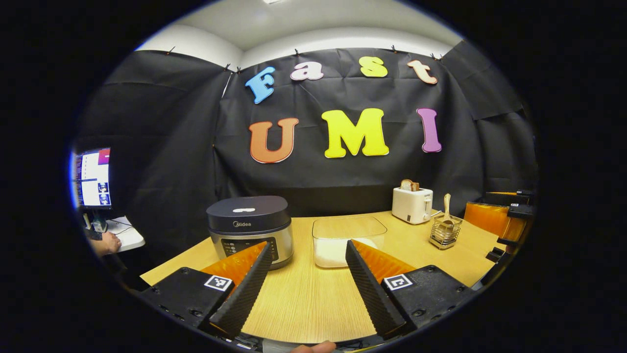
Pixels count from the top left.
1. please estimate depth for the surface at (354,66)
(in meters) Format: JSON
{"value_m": 0.682}
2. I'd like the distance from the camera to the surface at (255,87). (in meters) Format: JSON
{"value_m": 0.856}
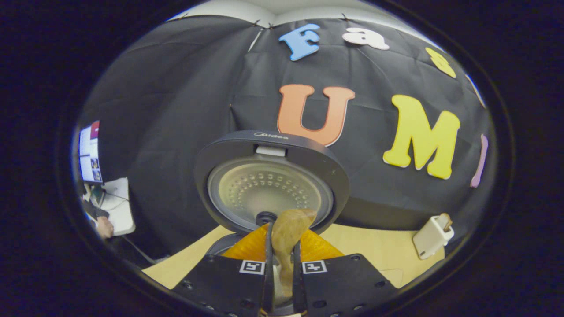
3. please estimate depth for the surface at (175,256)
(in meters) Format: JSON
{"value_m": 0.229}
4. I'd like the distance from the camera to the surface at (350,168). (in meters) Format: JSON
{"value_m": 0.501}
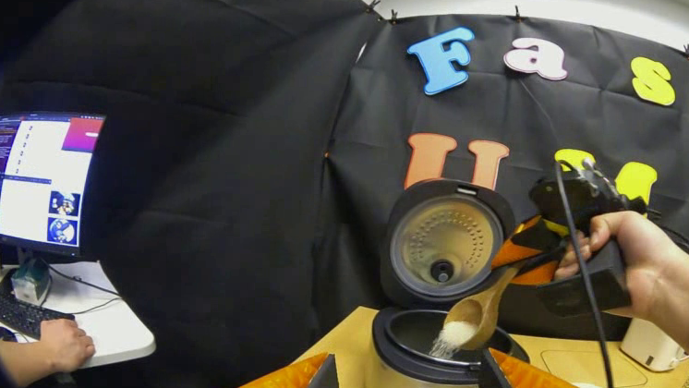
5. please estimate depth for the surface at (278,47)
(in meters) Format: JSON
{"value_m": 0.831}
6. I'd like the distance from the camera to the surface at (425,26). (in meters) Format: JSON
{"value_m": 0.977}
